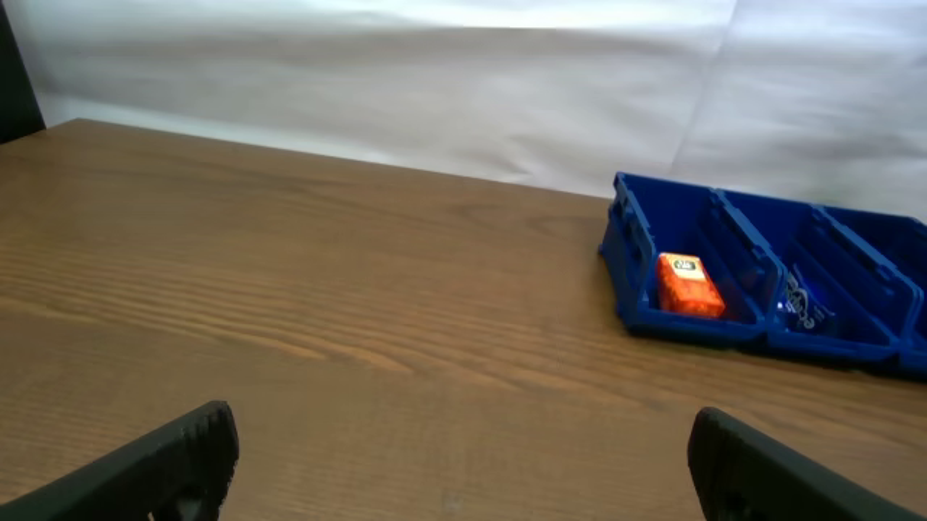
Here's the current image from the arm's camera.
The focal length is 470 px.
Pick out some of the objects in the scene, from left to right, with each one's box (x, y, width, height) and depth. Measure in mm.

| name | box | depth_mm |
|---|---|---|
| blue plastic bin | [600, 174, 179, 170] | 473 |
| orange box | [656, 253, 70, 65] | 373 |
| blue plastic bin | [721, 191, 202, 171] | 366 |
| blue snack packet | [781, 265, 56, 71] | 392 |
| blue plastic bin | [827, 207, 100, 166] | 448 |

